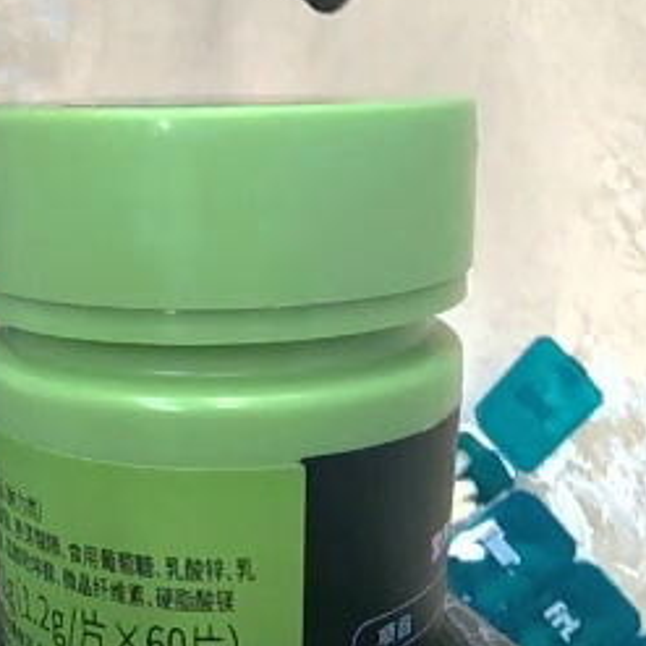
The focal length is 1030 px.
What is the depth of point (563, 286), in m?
0.37
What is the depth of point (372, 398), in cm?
8.7
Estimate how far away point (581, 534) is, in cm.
34.2
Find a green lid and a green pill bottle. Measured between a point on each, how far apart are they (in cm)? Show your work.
Green lid: pixel (249, 223), depth ~ 7.9 cm
Green pill bottle: pixel (221, 362), depth ~ 8.4 cm
Offset in the image plane ~ 1.0 cm
Depth offset = 8.4 - 7.9 = 0.5 cm
Total distance = sqrt(offset in the image plane**2 + depth offset**2) = sqrt(1.0**2 + 0.5**2) = 1.1 cm
